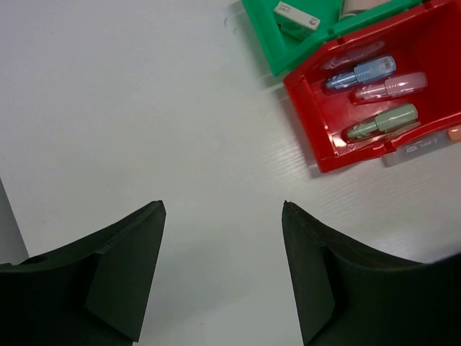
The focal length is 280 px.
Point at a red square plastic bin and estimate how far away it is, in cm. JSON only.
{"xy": [421, 37], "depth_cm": 32.1}
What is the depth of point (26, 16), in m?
0.374
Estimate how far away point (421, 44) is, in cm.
32.4
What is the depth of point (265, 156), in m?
0.349
